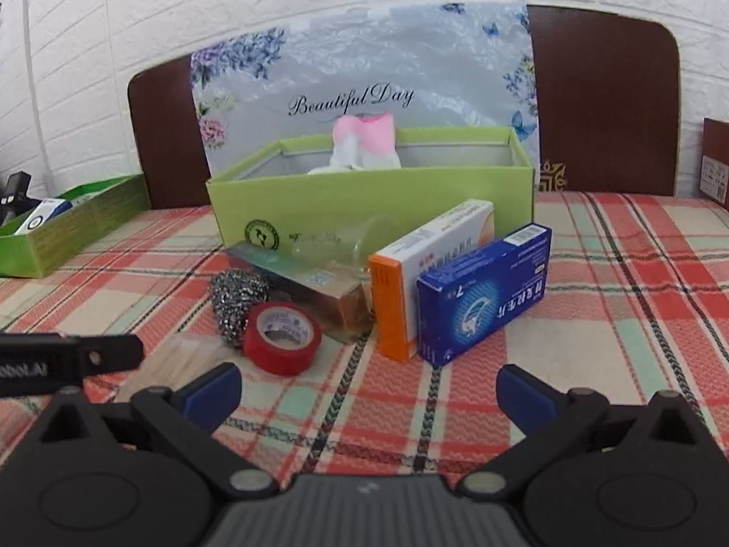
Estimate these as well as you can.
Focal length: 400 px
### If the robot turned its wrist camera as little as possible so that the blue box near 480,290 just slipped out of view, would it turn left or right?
left

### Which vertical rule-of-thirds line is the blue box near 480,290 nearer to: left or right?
right

